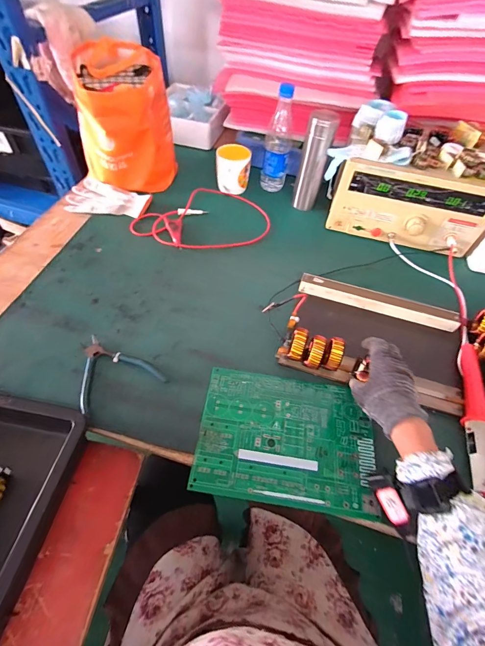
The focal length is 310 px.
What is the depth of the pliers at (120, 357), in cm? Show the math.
Edge pixels: (82, 377), (166, 378)
True size across the view ≈ 13.4 cm
Size in pixels = √((166 - 82)² + (378 - 377)²) = 84 px
Depth = focal length × true size / size in pixels = 310 × 13.4 / 84 = 49.5 cm
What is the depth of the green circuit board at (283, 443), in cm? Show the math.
Edge pixels: (198, 428), (375, 458)
True size across the view ≈ 26.4 cm
Size in pixels = √((375 - 198)² + (458 - 428)²) = 180 px
Depth = focal length × true size / size in pixels = 310 × 26.4 / 180 = 45.5 cm
